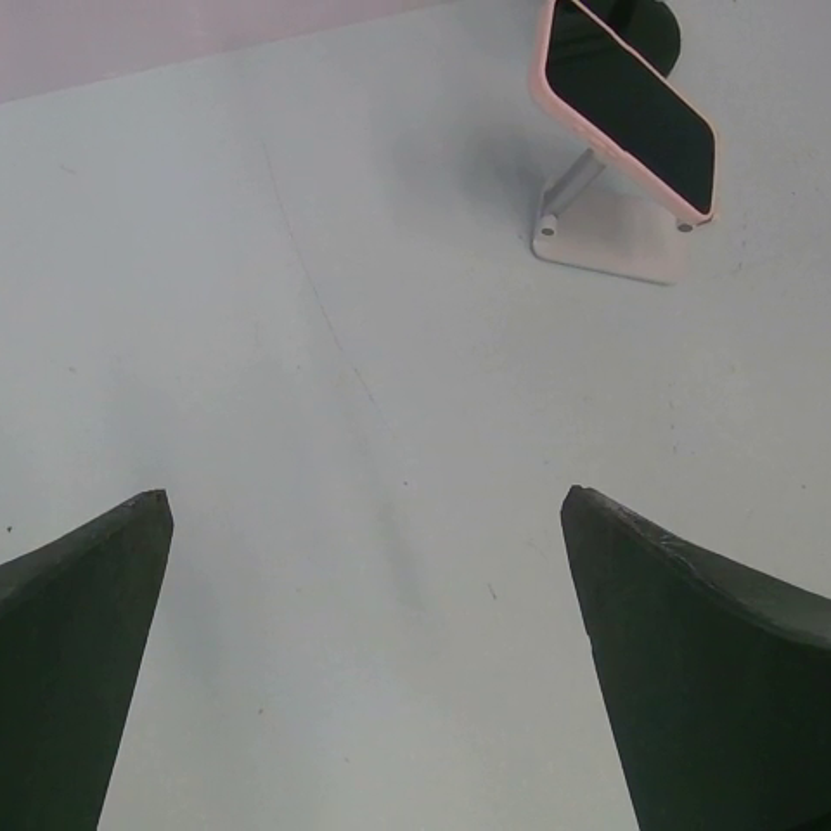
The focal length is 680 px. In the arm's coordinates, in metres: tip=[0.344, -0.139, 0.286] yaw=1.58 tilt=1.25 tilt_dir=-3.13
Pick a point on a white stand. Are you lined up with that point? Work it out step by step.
White stand: pixel (594, 229)
Where the gripper would land if it went straight down: (364, 614)
Offset right in the image ~ 0.168 m
Offset up in the image ~ 0.271 m
Image right, in the arm's axes = (cos(yaw), sin(yaw)) = (cos(1.58), sin(1.58)) = (-0.009, 1.000)
Image up, in the arm's axes = (-sin(yaw), cos(yaw)) = (-1.000, -0.009)
Move = offset right * image right + offset up * image up = 0.168 * (-0.009, 1.000) + 0.271 * (-1.000, -0.009) = (-0.273, 0.166) m
New position = tip + move = (0.344, -0.139) + (-0.273, 0.166) = (0.071, 0.027) m
Length of the move = sqrt((-0.273)**2 + 0.166**2) = 0.320 m
Lined up (within 0.02 m)? 0.320 >= 0.02, so no
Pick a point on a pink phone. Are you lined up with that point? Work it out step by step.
Pink phone: pixel (589, 78)
Where the gripper would land if it went straight down: (364, 614)
Offset right in the image ~ 0.121 m
Offset up in the image ~ 0.270 m
Image right, in the arm's axes = (cos(yaw), sin(yaw)) = (cos(1.58), sin(1.58)) = (-0.009, 1.000)
Image up, in the arm's axes = (-sin(yaw), cos(yaw)) = (-1.000, -0.009)
Move = offset right * image right + offset up * image up = 0.121 * (-0.009, 1.000) + 0.270 * (-1.000, -0.009) = (-0.271, 0.119) m
New position = tip + move = (0.344, -0.139) + (-0.271, 0.119) = (0.073, -0.020) m
Length of the move = sqrt((-0.271)**2 + 0.119**2) = 0.296 m
Lined up (within 0.02 m)? 0.296 >= 0.02, so no
